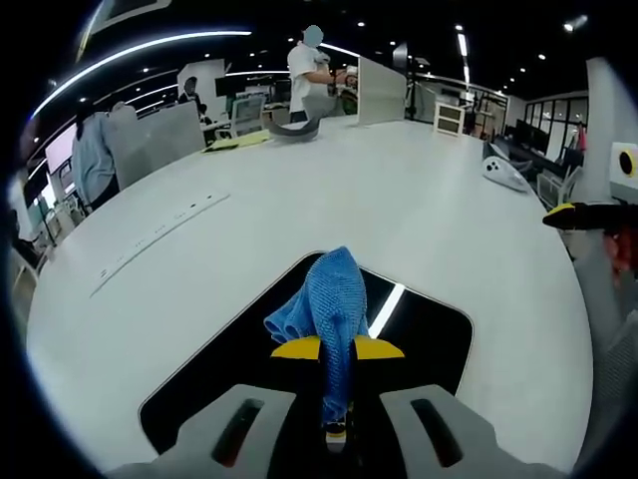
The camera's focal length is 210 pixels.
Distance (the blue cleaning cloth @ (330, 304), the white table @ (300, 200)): 20.6 cm
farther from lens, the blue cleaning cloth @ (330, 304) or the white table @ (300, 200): the white table
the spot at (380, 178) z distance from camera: 35.6 cm
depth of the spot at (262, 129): 234.3 cm
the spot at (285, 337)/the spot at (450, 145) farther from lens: the spot at (450, 145)
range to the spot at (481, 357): 11.1 cm
